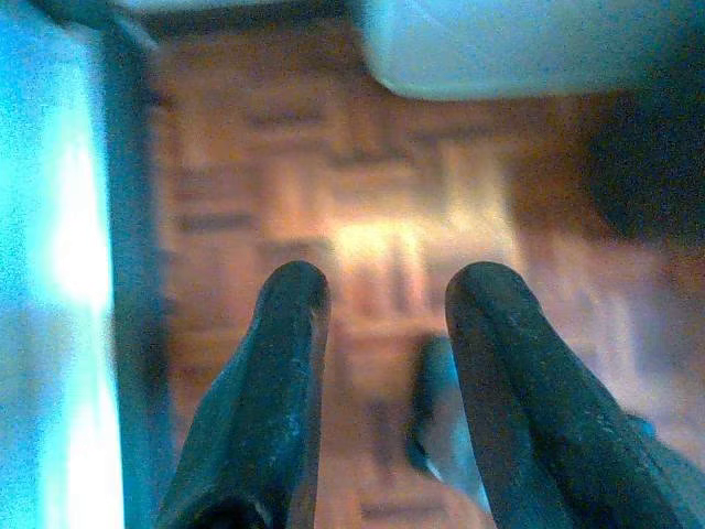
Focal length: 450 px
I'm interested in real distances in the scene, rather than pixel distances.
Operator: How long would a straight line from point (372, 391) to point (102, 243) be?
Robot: My estimate is 15.1 in.
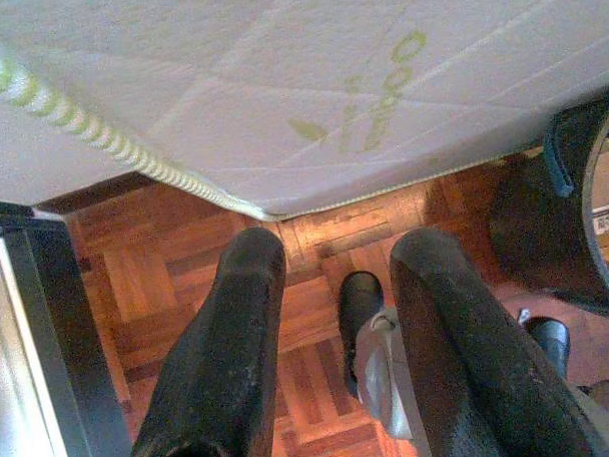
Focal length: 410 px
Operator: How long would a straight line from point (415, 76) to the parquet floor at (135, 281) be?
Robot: My estimate is 23.5 in.
